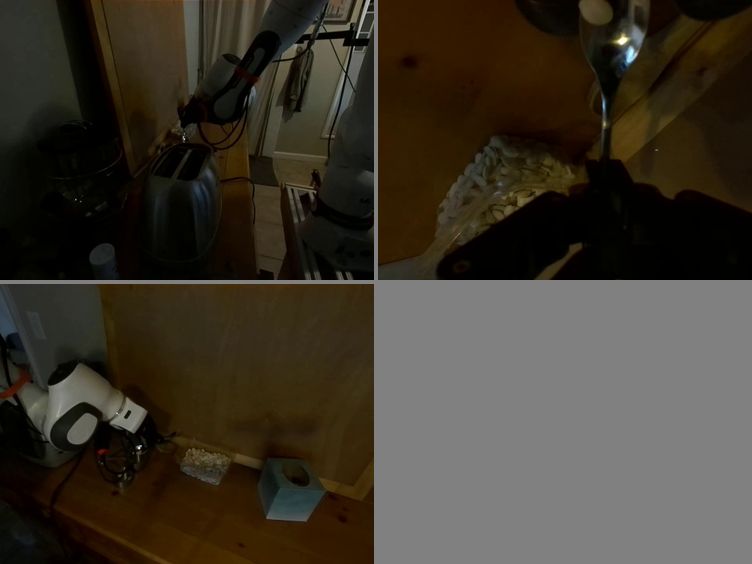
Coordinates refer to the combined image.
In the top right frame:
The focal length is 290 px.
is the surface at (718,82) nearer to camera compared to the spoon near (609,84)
no
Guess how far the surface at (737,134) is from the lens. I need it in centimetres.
About 21 centimetres from the camera.
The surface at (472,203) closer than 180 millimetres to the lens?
no
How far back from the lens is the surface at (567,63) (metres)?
The depth is 0.22 metres.
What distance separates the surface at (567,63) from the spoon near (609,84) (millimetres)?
I'd say 88 millimetres.
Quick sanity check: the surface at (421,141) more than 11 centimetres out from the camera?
yes
